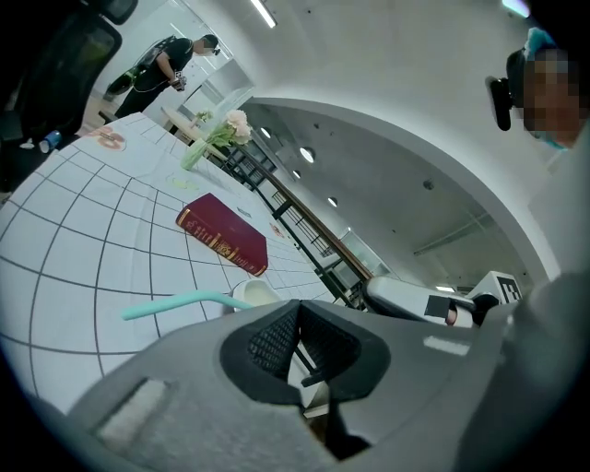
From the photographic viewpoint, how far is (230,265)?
28.1cm

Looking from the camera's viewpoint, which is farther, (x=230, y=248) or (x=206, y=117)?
(x=206, y=117)

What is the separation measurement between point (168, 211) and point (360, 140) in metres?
3.846

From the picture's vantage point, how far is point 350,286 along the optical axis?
5.428 metres

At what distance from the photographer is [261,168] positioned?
1.501 metres

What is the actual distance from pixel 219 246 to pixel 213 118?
3.924m

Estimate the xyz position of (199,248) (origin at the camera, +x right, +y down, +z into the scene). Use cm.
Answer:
(-19.0, 2.9, 24.1)

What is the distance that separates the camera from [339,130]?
305.3cm

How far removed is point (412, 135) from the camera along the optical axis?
0.852 meters

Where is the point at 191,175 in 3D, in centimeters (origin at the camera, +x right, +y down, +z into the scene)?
(-38.0, -21.0, 41.2)

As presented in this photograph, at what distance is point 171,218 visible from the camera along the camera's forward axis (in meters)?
0.222

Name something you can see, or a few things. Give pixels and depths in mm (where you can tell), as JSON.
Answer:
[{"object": "cup", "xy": [256, 292], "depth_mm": 204}, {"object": "straw", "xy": [176, 301]}]

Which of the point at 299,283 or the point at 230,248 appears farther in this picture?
the point at 299,283

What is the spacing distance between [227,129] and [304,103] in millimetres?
2093

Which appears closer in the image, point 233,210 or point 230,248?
point 230,248

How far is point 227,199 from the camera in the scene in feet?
1.792

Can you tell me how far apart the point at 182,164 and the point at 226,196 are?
0.722 feet

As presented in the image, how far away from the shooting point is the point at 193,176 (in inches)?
16.56
